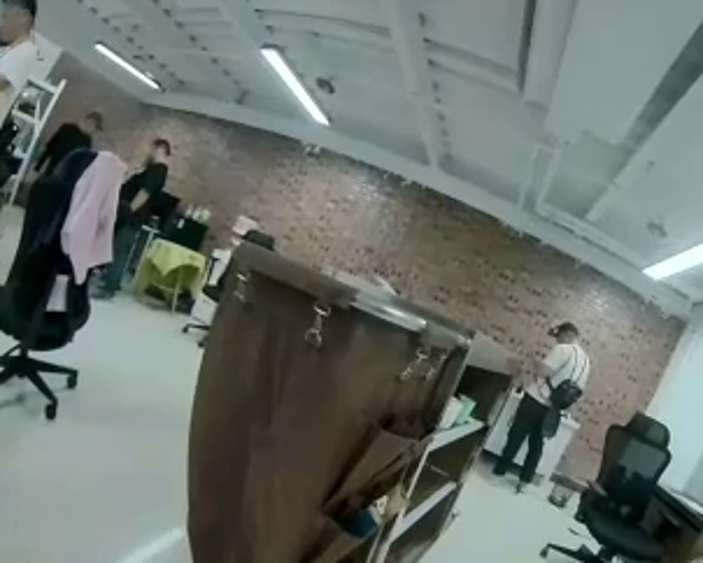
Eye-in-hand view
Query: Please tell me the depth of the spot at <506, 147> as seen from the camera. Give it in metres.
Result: 3.237
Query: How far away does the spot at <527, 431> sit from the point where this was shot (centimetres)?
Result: 247.5
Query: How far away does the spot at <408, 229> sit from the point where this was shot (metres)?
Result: 4.147
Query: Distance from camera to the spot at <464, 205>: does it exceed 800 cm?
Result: no
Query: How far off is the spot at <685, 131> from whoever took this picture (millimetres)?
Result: 1517
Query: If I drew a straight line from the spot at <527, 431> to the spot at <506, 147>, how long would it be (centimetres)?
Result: 268.3
